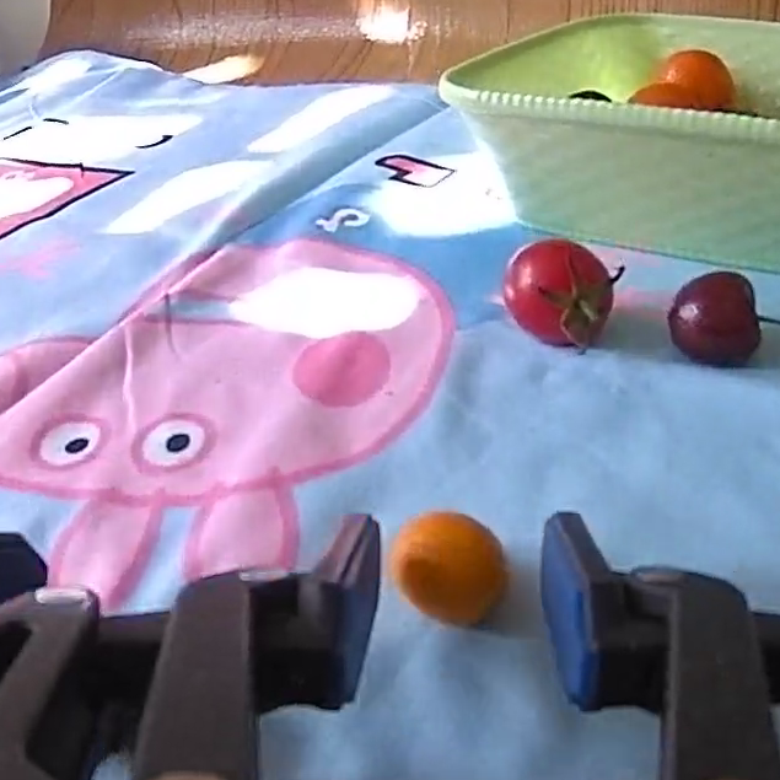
How wide do my fingers need to spread to hold the red tomato?
A) 4 millimetres
B) 8 millimetres
C) 31 millimetres
D) 15 millimetres
C) 31 millimetres
What's the distance to the green basket from the camera position?
A) 155 millimetres
B) 279 millimetres
B) 279 millimetres
Seen from the camera, which is farther off, the small orange or the red tomato?
A) the small orange
B) the red tomato
B) the red tomato
Between the green basket located at column 700, row 214 and the red tomato located at column 559, row 294, how far is it?
A) 68 millimetres
B) 21 millimetres
C) 38 millimetres
A) 68 millimetres
